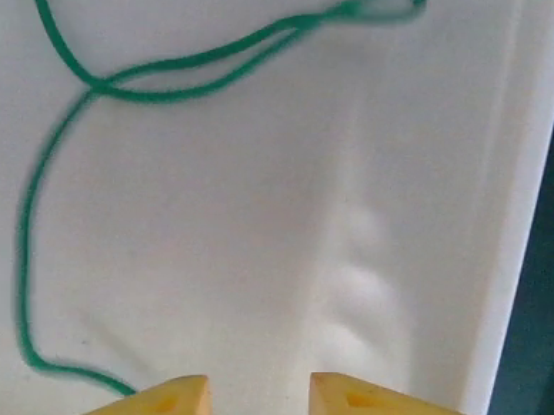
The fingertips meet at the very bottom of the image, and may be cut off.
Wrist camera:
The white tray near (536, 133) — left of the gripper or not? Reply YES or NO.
NO
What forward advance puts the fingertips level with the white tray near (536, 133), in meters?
0.071 m
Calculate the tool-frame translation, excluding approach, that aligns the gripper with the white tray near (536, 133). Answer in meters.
0.075 m to the right, 0.022 m up
